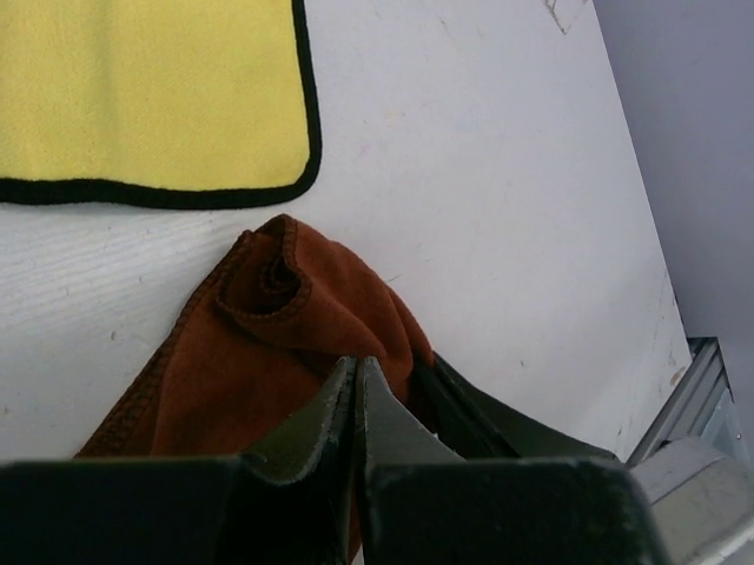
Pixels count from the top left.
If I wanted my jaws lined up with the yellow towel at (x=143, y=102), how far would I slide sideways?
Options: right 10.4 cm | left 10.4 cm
left 10.4 cm

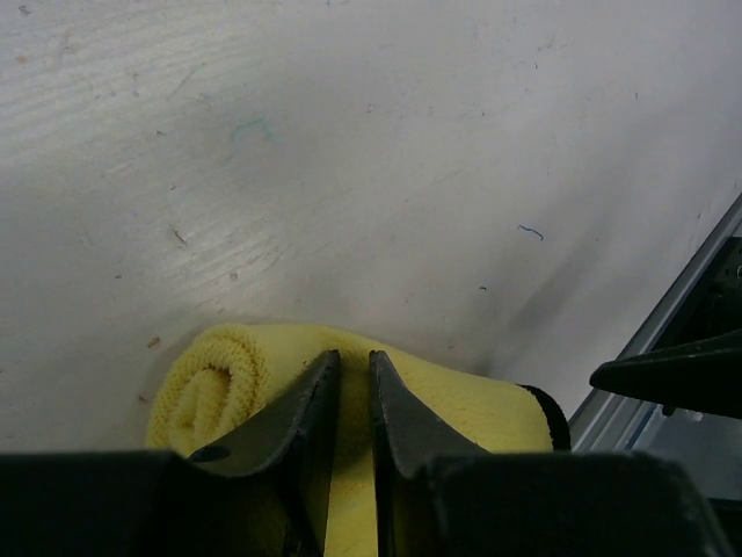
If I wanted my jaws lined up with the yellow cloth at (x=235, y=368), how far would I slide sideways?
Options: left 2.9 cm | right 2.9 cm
left 2.9 cm

